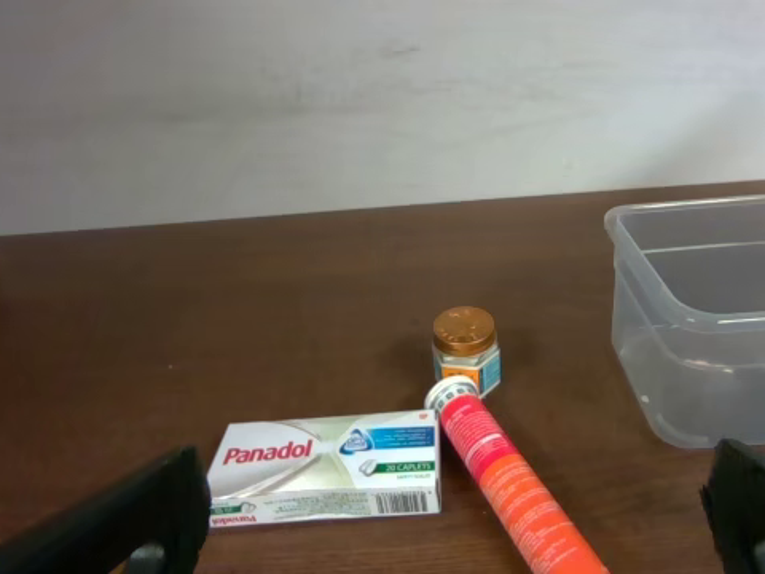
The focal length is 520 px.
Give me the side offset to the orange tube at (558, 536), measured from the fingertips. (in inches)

Right by 1.7 in.

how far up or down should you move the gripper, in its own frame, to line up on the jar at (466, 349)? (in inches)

Down by 3.9 in.

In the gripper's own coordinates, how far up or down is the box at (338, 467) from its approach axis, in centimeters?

Down by 12.7 cm.

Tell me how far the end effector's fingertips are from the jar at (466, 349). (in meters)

0.221 m.

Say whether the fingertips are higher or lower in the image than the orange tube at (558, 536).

Higher.

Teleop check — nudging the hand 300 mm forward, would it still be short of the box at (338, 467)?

No.

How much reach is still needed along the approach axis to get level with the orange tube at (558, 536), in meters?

0.084 m.

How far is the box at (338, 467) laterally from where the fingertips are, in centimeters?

Left by 6.2 cm.

